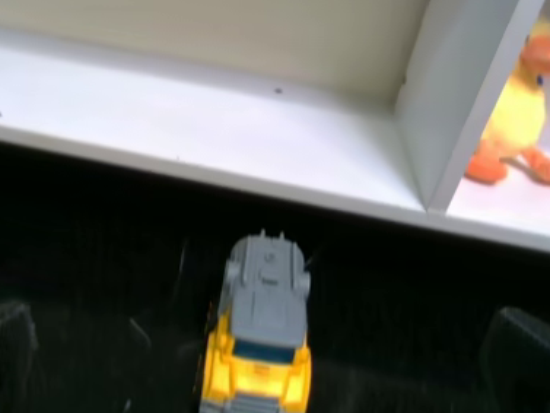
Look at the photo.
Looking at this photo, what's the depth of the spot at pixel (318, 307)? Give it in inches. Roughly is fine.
14 in
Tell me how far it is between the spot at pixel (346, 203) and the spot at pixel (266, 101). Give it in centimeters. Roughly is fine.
15 cm
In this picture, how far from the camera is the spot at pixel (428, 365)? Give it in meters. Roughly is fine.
0.34 m
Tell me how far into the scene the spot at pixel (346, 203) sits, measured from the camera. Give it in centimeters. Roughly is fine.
32 cm
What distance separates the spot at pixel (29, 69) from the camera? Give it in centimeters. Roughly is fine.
39 cm
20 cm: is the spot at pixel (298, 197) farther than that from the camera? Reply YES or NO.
YES
